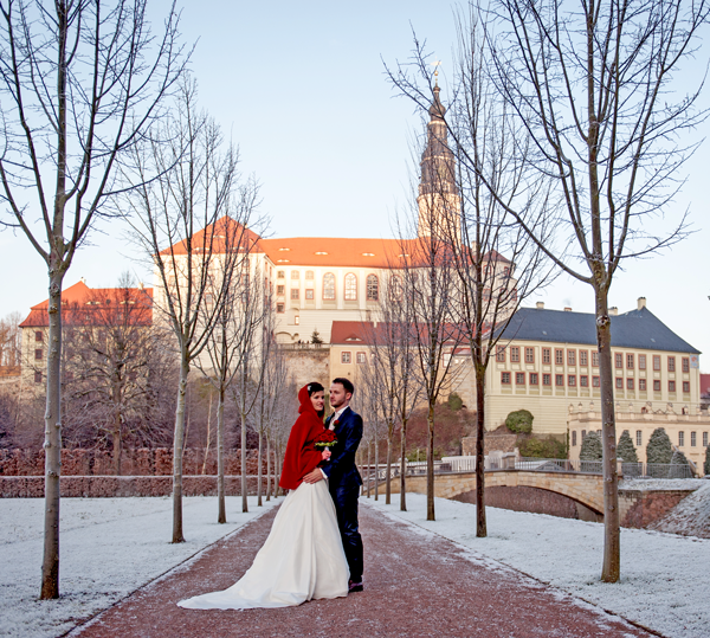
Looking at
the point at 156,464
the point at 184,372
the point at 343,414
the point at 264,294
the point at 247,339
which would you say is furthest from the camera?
the point at 156,464

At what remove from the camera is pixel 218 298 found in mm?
13453

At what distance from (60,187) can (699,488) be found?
24.7 metres

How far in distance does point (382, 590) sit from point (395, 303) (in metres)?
15.8

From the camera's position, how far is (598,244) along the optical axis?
7875mm

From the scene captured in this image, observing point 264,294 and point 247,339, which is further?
point 264,294

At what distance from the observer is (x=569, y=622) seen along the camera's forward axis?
204 inches

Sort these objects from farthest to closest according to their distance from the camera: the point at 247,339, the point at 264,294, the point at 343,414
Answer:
the point at 264,294 > the point at 247,339 > the point at 343,414

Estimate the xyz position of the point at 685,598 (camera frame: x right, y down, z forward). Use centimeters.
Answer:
(296, 250, 586)

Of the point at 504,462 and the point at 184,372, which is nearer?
the point at 184,372

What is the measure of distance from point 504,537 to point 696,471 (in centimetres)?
3977

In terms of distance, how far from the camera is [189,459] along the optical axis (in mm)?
43219

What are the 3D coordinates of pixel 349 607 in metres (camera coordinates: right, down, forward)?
(-0.05, 2.49, 5.64)

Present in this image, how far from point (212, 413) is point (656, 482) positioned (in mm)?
37427

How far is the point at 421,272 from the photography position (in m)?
18.6

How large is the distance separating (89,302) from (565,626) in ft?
164

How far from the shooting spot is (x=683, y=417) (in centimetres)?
5703

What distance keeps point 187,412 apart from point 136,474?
10.1 m

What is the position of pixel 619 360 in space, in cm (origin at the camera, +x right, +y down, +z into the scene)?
(2942, 461, 7281)

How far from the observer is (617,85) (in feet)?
24.8

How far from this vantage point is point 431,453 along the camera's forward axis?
17.5 m

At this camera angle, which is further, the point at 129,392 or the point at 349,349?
the point at 349,349

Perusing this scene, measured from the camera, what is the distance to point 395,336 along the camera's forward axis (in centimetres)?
2289
